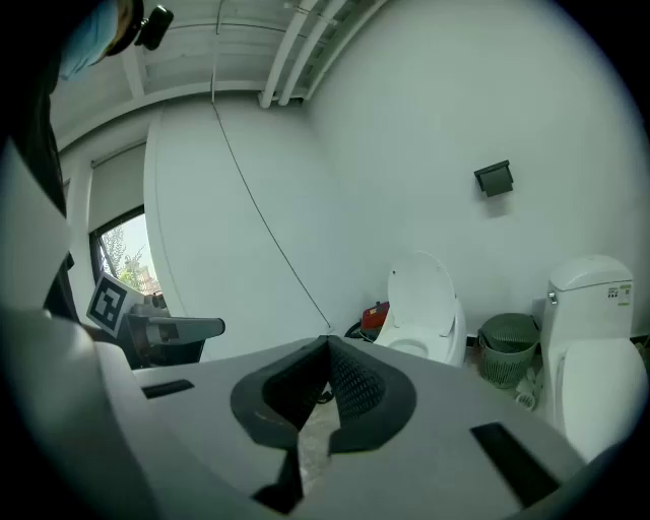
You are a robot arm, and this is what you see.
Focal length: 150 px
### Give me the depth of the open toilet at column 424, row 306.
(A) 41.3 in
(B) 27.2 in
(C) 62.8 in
B

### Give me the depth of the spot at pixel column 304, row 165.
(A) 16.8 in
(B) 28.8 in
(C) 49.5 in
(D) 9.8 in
C

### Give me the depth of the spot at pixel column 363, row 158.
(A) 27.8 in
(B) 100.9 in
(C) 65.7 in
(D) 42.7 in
D

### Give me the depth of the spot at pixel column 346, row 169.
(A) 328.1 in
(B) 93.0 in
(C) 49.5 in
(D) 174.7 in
C

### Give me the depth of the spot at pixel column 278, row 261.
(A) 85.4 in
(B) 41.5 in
B

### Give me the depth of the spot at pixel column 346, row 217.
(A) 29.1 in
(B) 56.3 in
B

